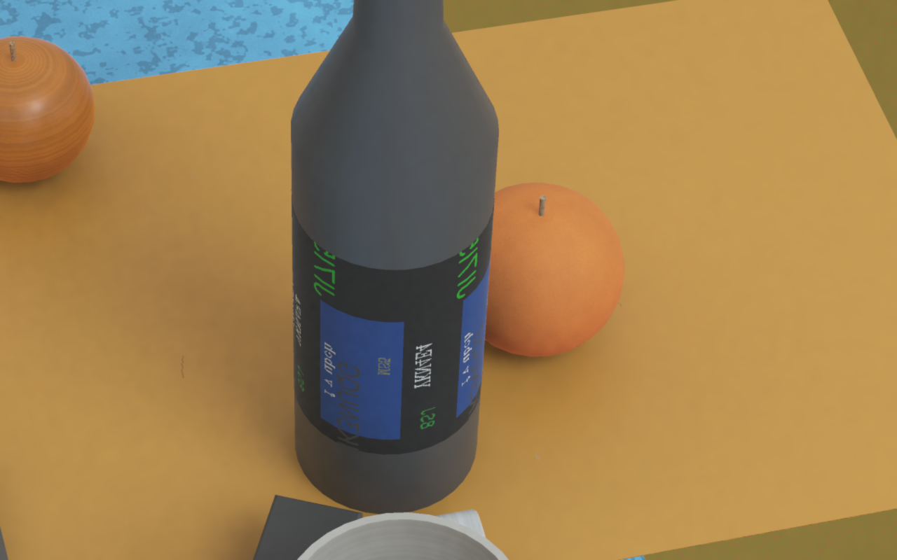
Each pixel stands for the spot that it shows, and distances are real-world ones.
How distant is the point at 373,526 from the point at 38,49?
0.33m

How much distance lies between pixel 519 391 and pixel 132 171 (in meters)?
0.21

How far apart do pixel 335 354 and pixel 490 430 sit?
120 mm

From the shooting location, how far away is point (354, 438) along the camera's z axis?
105.0 cm

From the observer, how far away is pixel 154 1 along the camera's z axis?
4.208 feet

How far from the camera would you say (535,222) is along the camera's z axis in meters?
1.10

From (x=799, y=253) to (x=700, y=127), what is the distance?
0.09m

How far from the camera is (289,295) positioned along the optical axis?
1161 mm

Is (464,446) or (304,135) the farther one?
(464,446)

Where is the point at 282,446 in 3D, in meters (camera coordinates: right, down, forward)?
(-0.069, 0.069, 1.105)

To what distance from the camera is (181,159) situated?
3.978ft

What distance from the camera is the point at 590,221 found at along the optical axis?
1.11 metres

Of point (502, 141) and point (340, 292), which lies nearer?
point (340, 292)

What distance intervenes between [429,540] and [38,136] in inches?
12.24

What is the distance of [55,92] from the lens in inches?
45.74

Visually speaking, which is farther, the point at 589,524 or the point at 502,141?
the point at 502,141

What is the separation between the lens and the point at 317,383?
40.94 inches

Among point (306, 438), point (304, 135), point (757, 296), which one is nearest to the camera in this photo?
point (304, 135)

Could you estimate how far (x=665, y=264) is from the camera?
118.1cm

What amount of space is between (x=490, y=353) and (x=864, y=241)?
18.3cm

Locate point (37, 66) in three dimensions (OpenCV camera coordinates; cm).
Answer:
(-18.0, -9.3, 116.4)

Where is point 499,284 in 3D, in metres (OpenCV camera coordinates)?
(0.021, 0.002, 1.097)

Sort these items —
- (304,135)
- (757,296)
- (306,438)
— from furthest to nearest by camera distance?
1. (757,296)
2. (306,438)
3. (304,135)
